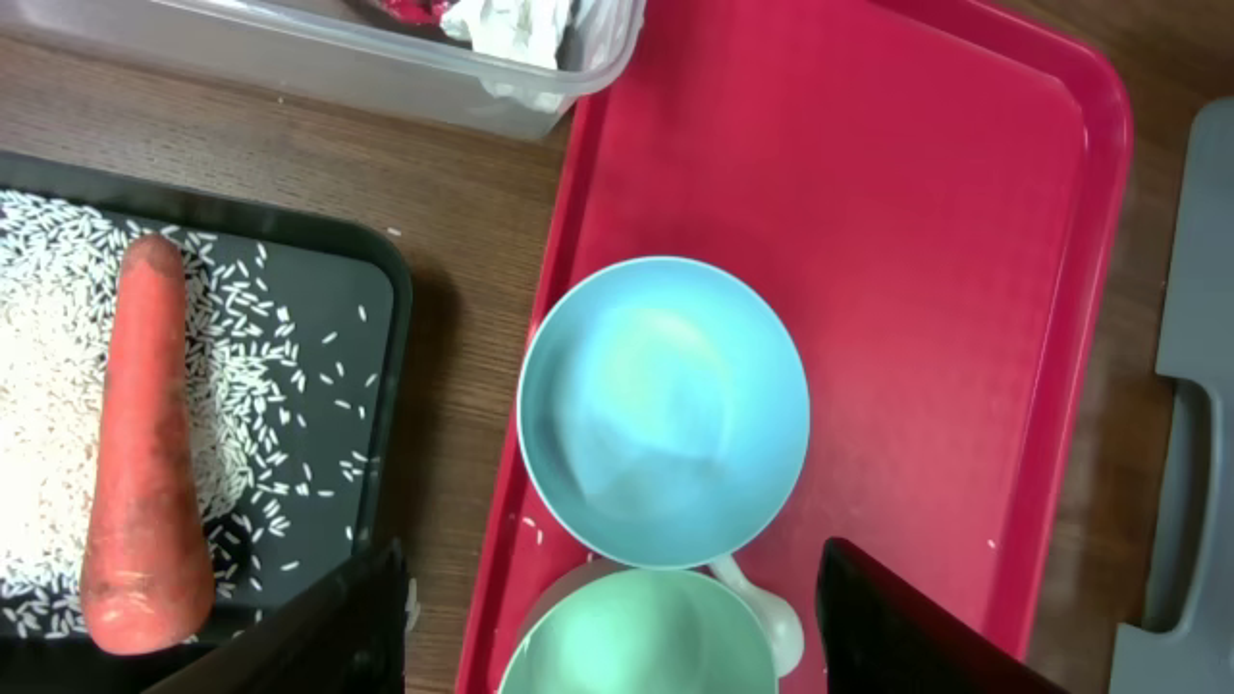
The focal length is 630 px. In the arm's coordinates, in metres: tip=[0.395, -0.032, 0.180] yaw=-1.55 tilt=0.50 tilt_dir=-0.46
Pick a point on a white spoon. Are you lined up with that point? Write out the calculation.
White spoon: pixel (774, 606)
Where the gripper would land: (521, 430)
Gap right in the picture: about 0.129 m
Gap up in the picture: about -0.098 m
Picture right, in the arm's axes = (cos(yaw), sin(yaw)) = (cos(-1.55), sin(-1.55)) = (0.021, -1.000)
Picture up, in the arm's axes = (-sin(yaw), cos(yaw)) = (1.000, 0.021)
Move = gap right * picture right + gap up * picture up = 0.129 * (0.021, -1.000) + (-0.098) * (1.000, 0.021) = (-0.095, -0.131) m
Goal = tip + move = (0.395, -0.032) + (-0.095, -0.131) = (0.300, -0.163) m
Length of the move = sqrt((-0.095)^2 + (-0.131)^2) = 0.162 m
Lined up (within 0.02 m)? 0.162 >= 0.02, so no
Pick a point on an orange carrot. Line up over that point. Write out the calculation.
Orange carrot: pixel (147, 579)
Where the gripper would land: (521, 430)
Gap right in the picture: about -0.127 m
Gap up in the picture: about -0.048 m
Picture right, in the arm's axes = (cos(yaw), sin(yaw)) = (cos(-1.55), sin(-1.55)) = (0.021, -1.000)
Picture up, in the arm's axes = (-sin(yaw), cos(yaw)) = (1.000, 0.021)
Move = gap right * picture right + gap up * picture up = -0.127 * (0.021, -1.000) + (-0.048) * (1.000, 0.021) = (-0.051, 0.126) m
Goal = tip + move = (0.395, -0.032) + (-0.051, 0.126) = (0.344, 0.094) m
Length of the move = sqrt((-0.051)^2 + 0.126^2) = 0.136 m
Lined up already (within 0.02 m)? 0.136 >= 0.02, so no
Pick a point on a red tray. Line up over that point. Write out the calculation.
Red tray: pixel (868, 151)
Where the gripper would land: (521, 430)
Gap right in the picture: about 0.178 m
Gap up in the picture: about 0.131 m
Picture right, in the arm's axes = (cos(yaw), sin(yaw)) = (cos(-1.55), sin(-1.55)) = (0.021, -1.000)
Picture up, in the arm's axes = (-sin(yaw), cos(yaw)) = (1.000, 0.021)
Move = gap right * picture right + gap up * picture up = 0.178 * (0.021, -1.000) + 0.131 * (1.000, 0.021) = (0.135, -0.175) m
Goal = tip + move = (0.395, -0.032) + (0.135, -0.175) = (0.530, -0.207) m
Length of the move = sqrt(0.135^2 + (-0.175)^2) = 0.221 m
Lined up already (within 0.02 m)? 0.221 >= 0.02, so no
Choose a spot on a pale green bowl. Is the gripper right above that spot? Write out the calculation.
Pale green bowl: pixel (652, 633)
Where the gripper would land: (521, 430)
Gap right in the picture: about 0.066 m
Gap up in the picture: about -0.104 m
Picture right, in the arm's axes = (cos(yaw), sin(yaw)) = (cos(-1.55), sin(-1.55)) = (0.021, -1.000)
Picture up, in the arm's axes = (-sin(yaw), cos(yaw)) = (1.000, 0.021)
Move = gap right * picture right + gap up * picture up = 0.066 * (0.021, -1.000) + (-0.104) * (1.000, 0.021) = (-0.103, -0.068) m
Goal = tip + move = (0.395, -0.032) + (-0.103, -0.068) = (0.292, -0.100) m
Length of the move = sqrt((-0.103)^2 + (-0.068)^2) = 0.123 m
Lined up (within 0.02 m)? 0.123 >= 0.02, so no
